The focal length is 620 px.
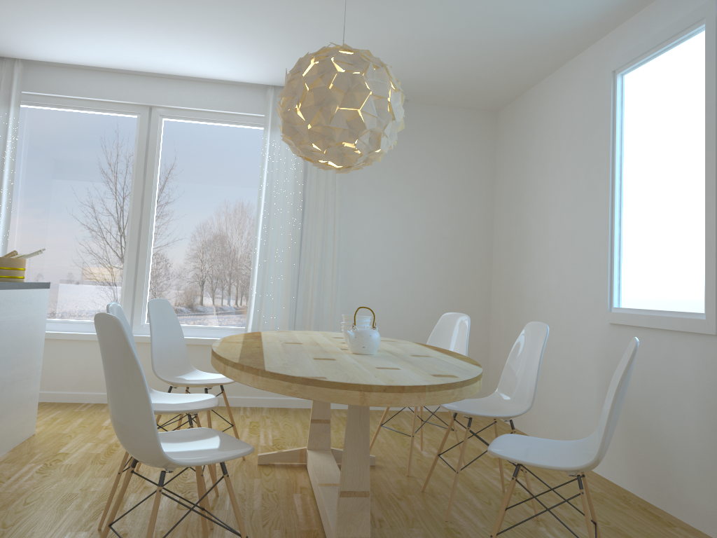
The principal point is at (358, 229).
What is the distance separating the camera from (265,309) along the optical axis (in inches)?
201

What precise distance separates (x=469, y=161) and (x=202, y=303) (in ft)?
8.73

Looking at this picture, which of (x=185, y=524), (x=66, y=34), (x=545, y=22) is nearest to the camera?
(x=185, y=524)

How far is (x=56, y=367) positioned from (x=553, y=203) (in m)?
4.04

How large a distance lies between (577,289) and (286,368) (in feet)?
8.35

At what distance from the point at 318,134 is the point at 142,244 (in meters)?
2.85

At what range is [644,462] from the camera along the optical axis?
3.27m

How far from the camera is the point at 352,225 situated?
212 inches

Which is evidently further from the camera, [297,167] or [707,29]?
[297,167]

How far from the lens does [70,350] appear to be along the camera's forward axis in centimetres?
493

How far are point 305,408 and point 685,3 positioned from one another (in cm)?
394

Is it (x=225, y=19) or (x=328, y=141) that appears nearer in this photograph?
(x=328, y=141)

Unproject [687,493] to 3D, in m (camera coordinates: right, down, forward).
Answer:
(1.56, 1.25, 2.94)

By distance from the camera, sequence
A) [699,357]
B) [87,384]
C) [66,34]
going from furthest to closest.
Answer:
[87,384] > [66,34] > [699,357]

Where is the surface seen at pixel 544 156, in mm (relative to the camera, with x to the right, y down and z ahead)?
(1406, -554, 4688)

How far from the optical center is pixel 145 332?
5.09m

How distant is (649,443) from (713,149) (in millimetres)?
1537

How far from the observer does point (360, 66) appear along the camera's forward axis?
2854mm

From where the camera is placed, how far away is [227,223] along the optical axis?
5.31 metres

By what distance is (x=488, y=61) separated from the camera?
4490 millimetres

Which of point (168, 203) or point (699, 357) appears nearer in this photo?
point (699, 357)

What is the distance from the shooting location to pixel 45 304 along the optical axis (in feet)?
12.9

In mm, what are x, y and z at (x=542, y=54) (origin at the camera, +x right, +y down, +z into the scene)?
(1278, -1215, 4309)
